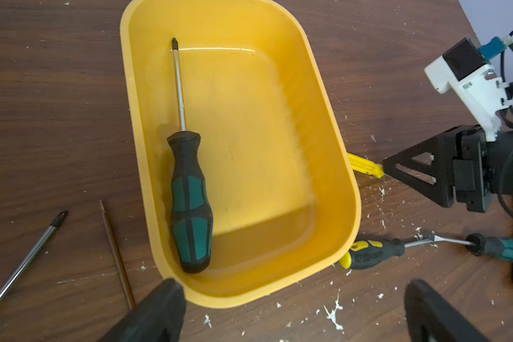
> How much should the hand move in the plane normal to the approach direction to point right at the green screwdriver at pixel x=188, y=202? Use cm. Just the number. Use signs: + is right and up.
[-8.1, -4.9]
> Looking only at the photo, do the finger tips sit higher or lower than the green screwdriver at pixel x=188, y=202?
lower
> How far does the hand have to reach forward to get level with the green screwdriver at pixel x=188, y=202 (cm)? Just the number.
9.8
